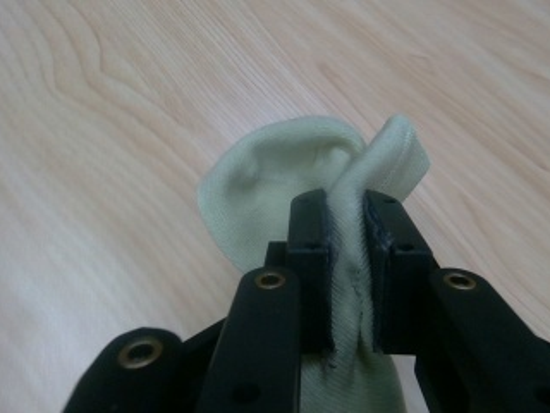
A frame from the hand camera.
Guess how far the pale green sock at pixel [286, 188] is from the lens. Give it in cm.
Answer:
14.6 cm
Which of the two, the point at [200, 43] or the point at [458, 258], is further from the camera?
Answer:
the point at [200, 43]
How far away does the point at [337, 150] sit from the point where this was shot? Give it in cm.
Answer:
14.5 cm
